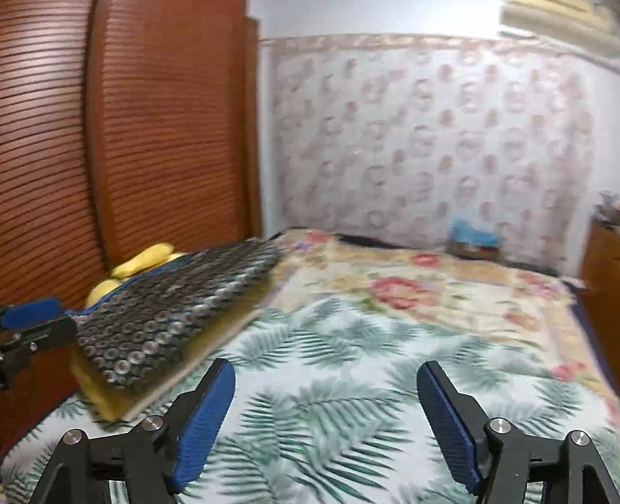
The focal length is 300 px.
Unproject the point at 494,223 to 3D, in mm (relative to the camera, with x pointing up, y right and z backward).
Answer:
(213, 1205, -1706)

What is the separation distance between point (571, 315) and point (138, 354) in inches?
52.23

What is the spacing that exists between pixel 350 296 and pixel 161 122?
2.958ft

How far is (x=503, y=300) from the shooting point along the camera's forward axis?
964 millimetres

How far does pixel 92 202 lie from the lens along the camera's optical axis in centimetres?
71.4

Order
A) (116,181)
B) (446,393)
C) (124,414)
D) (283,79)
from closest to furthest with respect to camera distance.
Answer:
(446,393), (124,414), (116,181), (283,79)

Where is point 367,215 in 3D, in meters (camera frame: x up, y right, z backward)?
(0.258, 0.404, -2.088)

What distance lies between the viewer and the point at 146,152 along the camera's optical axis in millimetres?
842

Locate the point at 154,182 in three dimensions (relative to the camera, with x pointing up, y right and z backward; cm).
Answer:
(24.3, -52.0, -89.4)

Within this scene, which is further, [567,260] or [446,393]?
[567,260]

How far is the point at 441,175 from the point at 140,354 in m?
1.934

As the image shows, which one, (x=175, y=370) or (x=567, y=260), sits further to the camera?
(x=567, y=260)

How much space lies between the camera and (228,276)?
0.411 meters

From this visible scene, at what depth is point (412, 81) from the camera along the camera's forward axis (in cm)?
165.1

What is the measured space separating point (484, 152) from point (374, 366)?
1819 mm

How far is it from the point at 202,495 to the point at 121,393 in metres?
0.147

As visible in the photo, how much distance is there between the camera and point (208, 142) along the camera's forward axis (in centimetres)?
110.0

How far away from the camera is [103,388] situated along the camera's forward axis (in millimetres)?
256

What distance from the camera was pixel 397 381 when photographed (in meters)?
0.317

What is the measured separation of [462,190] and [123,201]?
1.853 m

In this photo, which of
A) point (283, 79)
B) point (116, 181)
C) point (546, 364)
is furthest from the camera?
point (283, 79)

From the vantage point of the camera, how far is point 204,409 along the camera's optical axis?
0.266 ft

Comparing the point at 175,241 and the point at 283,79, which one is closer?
the point at 175,241
